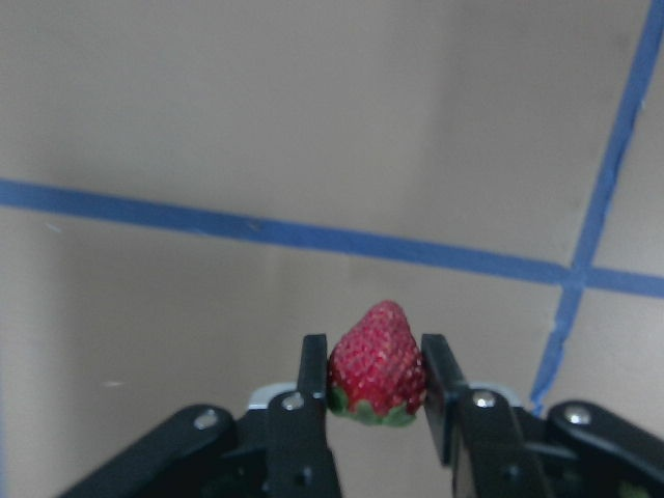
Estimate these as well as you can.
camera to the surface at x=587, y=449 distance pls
~9.6 cm

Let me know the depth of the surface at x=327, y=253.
~19.0 cm

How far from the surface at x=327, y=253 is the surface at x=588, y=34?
~12.6 cm

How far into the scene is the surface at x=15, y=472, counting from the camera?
~20.4 cm

